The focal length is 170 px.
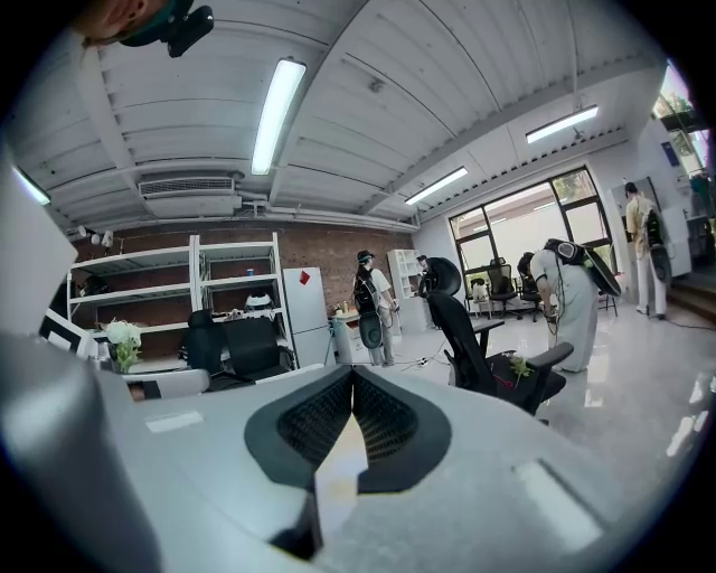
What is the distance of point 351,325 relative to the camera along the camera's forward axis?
2.496 metres

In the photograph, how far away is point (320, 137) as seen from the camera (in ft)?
5.129

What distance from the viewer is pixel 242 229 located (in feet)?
7.538

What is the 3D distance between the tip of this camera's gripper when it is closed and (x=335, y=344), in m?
2.874

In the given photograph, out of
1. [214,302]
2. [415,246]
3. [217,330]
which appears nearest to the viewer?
[217,330]

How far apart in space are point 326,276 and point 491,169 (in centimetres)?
378.1

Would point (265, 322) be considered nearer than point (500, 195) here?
Yes

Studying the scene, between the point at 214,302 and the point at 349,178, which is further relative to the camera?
the point at 349,178

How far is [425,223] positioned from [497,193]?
75.67 inches

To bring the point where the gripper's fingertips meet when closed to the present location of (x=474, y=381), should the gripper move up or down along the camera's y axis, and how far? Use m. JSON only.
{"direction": "down", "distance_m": 0.363}

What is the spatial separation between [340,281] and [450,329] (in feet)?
7.946

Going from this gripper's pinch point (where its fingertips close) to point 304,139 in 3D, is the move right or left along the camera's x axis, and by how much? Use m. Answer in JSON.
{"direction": "left", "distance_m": 0.565}

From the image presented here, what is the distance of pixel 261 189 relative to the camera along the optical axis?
2.203 m

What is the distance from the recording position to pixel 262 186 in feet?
7.028

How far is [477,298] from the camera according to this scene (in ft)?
11.208

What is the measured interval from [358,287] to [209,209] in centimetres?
235.5

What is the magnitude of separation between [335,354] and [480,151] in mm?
4167

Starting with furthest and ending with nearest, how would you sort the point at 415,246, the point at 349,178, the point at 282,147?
the point at 415,246
the point at 349,178
the point at 282,147

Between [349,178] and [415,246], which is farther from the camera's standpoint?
[415,246]

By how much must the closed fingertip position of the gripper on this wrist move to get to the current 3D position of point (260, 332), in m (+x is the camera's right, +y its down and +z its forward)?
(-0.938, 0.448, 1.414)

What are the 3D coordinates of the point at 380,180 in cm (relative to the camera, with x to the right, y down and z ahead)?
(44.6, -174.5, 260.7)

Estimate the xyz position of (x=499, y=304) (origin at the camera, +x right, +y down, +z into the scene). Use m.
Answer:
(3.068, 0.469, 2.920)

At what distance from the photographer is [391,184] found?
2719 millimetres

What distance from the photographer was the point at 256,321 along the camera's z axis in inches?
62.09

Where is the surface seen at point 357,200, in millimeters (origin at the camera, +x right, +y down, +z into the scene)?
(52, -1634, 3163)

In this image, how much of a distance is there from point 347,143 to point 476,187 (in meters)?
3.020

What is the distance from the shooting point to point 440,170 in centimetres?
242.6
